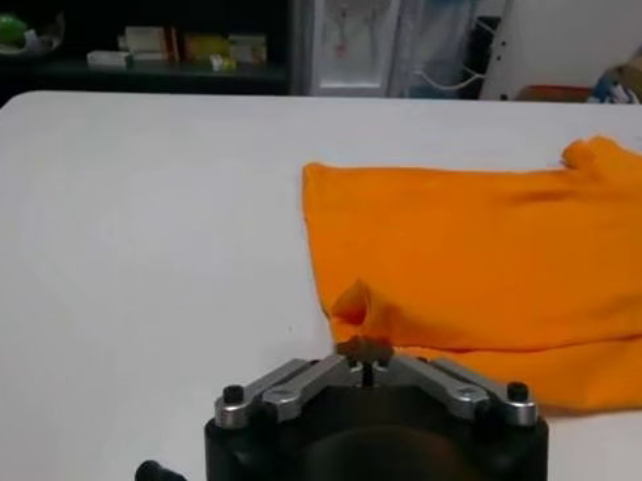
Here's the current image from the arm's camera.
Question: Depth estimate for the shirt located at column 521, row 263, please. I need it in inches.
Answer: 14.6 inches

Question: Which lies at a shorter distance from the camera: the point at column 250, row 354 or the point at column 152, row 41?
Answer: The point at column 250, row 354

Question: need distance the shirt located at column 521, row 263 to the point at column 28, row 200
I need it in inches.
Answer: 17.6 inches

